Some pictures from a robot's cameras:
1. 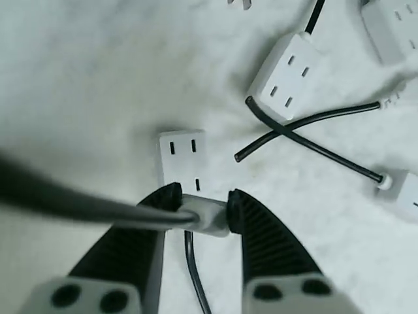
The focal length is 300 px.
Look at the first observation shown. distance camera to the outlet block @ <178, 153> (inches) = 7.3
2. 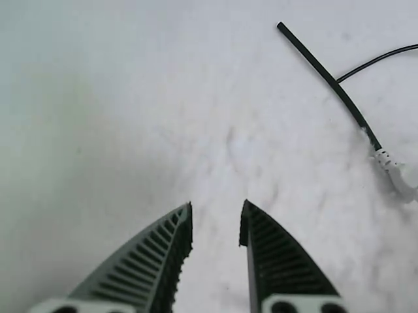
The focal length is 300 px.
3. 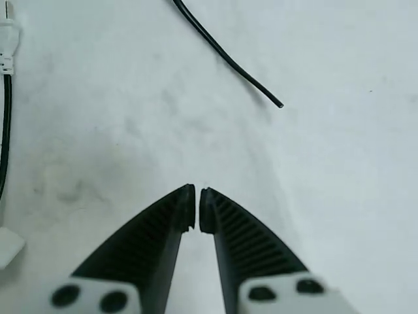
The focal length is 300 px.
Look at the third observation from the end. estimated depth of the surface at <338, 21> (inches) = 8.4
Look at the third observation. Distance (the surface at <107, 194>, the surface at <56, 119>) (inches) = 2.7
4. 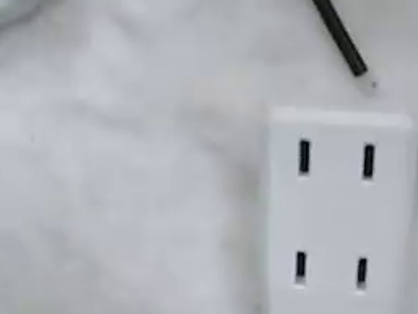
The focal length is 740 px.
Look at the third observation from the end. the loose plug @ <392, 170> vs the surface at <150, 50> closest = loose plug @ <392, 170>
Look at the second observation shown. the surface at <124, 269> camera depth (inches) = 3.5
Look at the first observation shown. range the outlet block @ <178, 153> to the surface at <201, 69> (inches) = 2.2
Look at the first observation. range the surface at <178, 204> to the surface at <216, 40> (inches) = 4.7
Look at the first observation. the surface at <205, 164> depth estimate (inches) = 7.5
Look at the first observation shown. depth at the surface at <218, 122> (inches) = 7.7
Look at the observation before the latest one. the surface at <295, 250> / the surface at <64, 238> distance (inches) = 6.8
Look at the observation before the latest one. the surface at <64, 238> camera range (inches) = 8.9
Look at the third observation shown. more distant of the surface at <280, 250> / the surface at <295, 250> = surface at <295, 250>
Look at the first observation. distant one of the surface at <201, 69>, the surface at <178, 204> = surface at <201, 69>
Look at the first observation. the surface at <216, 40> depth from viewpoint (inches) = 7.7
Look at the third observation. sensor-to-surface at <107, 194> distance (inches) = 8.8
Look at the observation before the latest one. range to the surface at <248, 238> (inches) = 4.0
